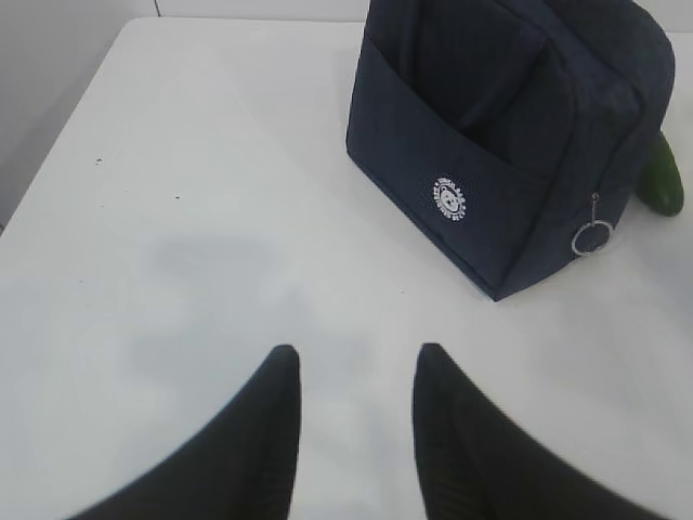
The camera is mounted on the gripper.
camera proximity the surface at column 152, row 171 vs the surface at column 433, row 283: The surface at column 433, row 283.
the surface at column 123, row 465 distance from the surface at column 687, row 384: 37.5 cm.
more distant of the surface at column 500, row 445 / the surface at column 687, row 384: The surface at column 687, row 384.
the surface at column 629, row 493 z distance from camera: 32.5 cm.
the surface at column 123, row 465 distance from viewpoint: 32.9 cm.
